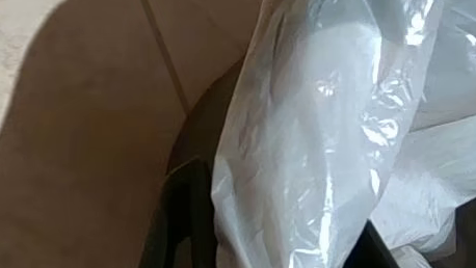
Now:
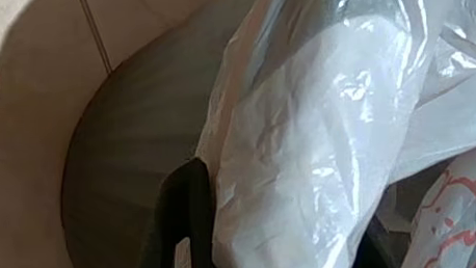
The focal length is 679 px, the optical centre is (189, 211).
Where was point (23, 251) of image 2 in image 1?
out of view
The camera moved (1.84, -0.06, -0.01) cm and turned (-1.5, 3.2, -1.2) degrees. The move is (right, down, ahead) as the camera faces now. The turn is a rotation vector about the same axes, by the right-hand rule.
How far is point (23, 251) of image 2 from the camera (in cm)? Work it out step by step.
Same point in image 1: out of view, so can't triangulate
Depth: about 35.6 cm
